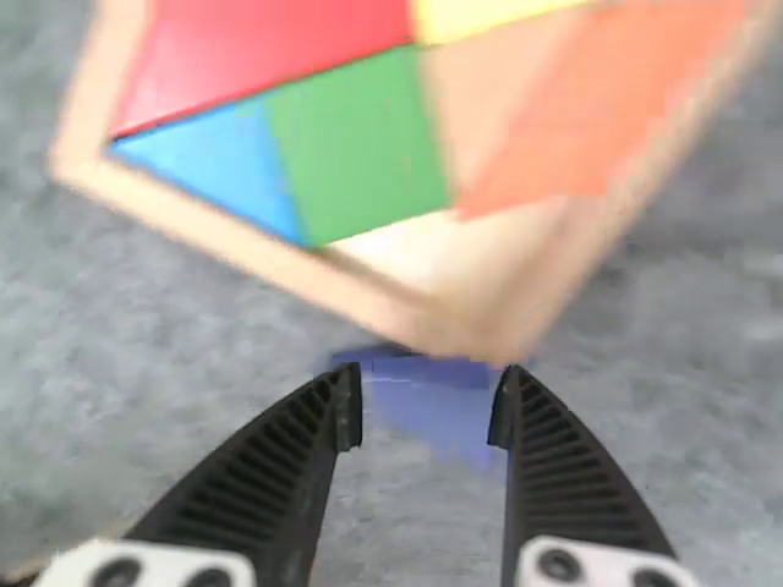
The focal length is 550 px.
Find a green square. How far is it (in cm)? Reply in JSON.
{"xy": [351, 127], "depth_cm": 13.0}
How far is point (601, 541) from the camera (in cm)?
8.0
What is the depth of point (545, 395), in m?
0.116
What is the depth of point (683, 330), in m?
0.160
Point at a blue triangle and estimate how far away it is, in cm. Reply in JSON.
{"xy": [218, 153], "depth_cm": 13.3}
